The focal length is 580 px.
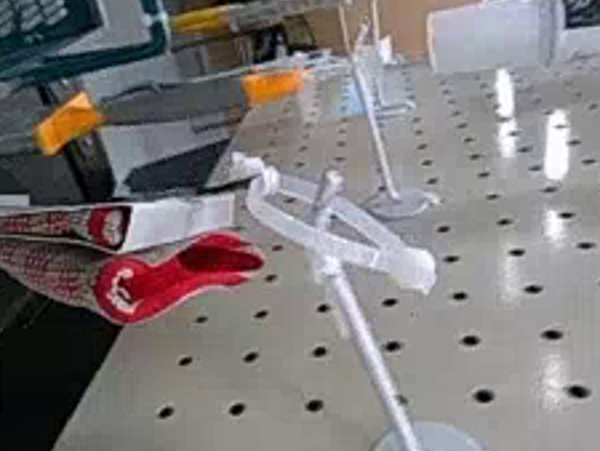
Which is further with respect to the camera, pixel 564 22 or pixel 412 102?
pixel 412 102

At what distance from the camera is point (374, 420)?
201 millimetres

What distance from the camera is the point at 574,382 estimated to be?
19.9cm

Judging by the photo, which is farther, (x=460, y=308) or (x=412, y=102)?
(x=412, y=102)

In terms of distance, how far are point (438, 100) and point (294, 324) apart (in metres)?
0.294

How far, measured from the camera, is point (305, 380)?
0.223m

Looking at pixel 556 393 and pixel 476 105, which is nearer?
pixel 556 393

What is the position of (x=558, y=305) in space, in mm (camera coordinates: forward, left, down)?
(234, -101, 31)

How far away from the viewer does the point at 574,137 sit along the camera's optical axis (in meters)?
0.368

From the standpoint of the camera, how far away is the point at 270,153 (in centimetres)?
45.0

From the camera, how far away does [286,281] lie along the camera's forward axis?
0.286 m

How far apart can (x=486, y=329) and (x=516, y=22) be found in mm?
139

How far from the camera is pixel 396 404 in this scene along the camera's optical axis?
16.5cm

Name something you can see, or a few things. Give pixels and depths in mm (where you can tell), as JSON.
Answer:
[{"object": "hook", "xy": [374, 361], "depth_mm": 158}, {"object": "red gloves", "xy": [73, 257]}]

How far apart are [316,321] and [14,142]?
206 mm

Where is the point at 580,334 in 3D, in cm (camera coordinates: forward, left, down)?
(21.8, -10.2, 4.0)

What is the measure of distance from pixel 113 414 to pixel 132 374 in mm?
22

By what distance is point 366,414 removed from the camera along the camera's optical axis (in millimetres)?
203
